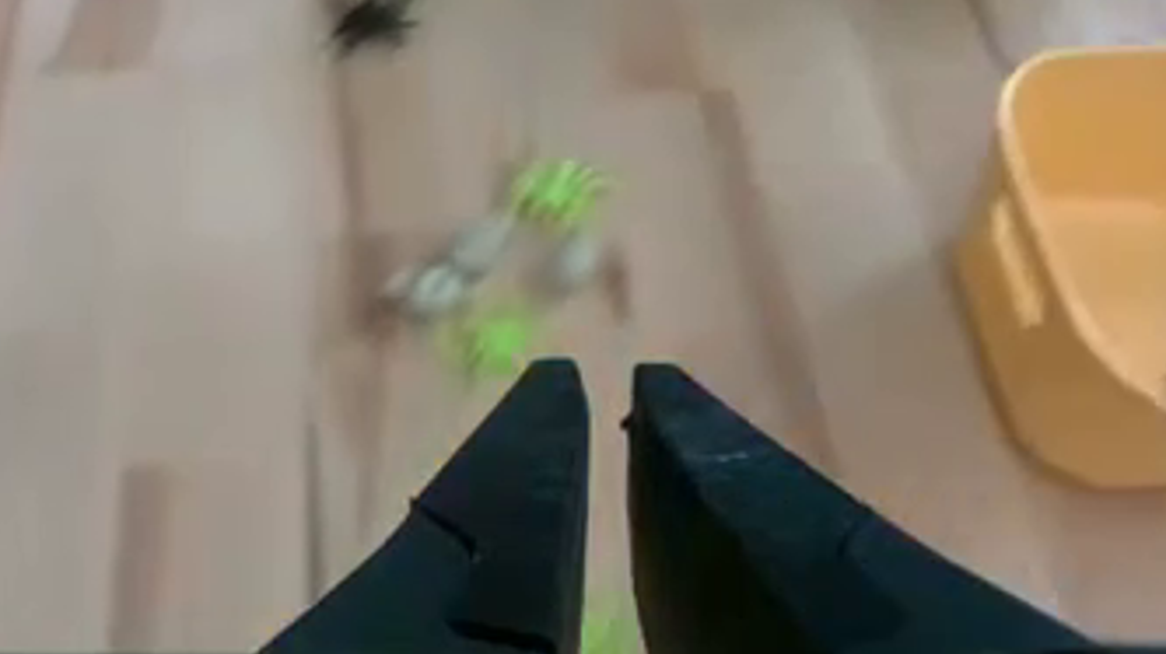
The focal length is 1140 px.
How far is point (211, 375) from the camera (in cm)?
28.7
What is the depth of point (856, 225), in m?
0.326
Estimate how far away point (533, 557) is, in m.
0.068
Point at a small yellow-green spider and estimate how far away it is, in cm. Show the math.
Location: (561, 187)
Edges: (512, 194), (604, 194)
Size in the image = 604 - 512 = 92 px
True size ~ 2.6 cm
Distance from the camera = focal length * true size / size in the image = 1140 * 2.6 / 92 = 32.2 cm
